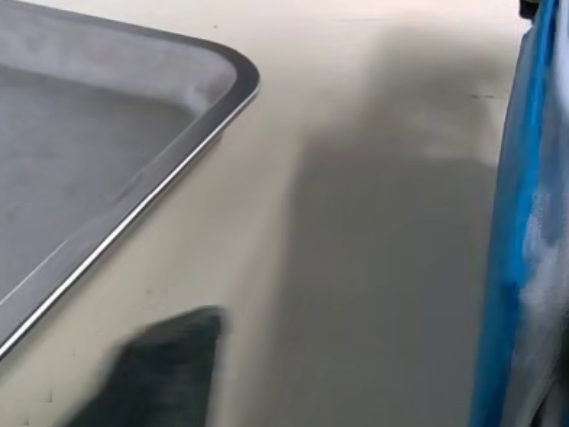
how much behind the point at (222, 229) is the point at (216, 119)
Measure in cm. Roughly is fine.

4

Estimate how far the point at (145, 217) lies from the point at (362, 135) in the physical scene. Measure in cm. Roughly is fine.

11

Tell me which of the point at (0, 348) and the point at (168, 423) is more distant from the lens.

point at (0, 348)

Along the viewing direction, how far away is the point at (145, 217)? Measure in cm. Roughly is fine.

22

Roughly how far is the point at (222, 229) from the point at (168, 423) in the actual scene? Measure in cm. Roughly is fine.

14

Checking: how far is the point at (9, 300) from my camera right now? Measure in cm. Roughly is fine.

16

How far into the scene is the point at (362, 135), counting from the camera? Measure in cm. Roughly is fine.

27

